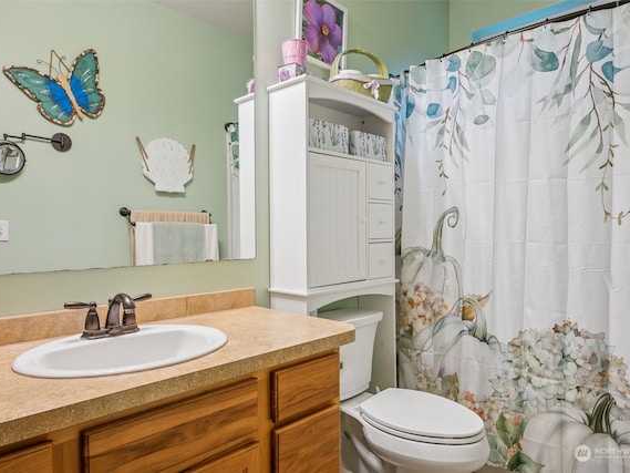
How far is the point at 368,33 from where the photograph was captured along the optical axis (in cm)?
225

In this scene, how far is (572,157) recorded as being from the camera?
166 cm

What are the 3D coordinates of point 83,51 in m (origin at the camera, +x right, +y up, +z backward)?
(-0.66, 0.53, -1.18)

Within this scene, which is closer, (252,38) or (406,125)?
(252,38)

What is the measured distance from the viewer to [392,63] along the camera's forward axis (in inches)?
94.8

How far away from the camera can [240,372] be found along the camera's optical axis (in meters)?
0.92

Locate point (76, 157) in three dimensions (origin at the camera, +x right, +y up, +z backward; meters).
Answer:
(-0.67, 0.22, -1.16)

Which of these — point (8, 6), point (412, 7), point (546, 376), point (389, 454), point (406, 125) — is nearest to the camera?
point (8, 6)

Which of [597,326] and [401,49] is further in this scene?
[401,49]

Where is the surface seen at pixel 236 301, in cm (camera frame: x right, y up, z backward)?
(-29, -24, -154)

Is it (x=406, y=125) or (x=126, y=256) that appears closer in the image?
(x=126, y=256)

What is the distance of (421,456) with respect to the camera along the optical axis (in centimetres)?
138

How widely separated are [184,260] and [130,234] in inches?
7.9

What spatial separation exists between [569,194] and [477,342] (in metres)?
0.73

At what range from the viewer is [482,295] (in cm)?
190

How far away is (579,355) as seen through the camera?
165cm

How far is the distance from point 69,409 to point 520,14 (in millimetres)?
2949

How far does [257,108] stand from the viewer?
1.65 metres

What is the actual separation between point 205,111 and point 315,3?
859 millimetres

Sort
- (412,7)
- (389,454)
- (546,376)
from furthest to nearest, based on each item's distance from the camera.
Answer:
1. (412,7)
2. (546,376)
3. (389,454)

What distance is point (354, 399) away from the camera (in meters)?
1.75

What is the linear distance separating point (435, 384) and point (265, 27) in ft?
5.77

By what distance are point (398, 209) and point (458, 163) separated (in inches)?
15.4
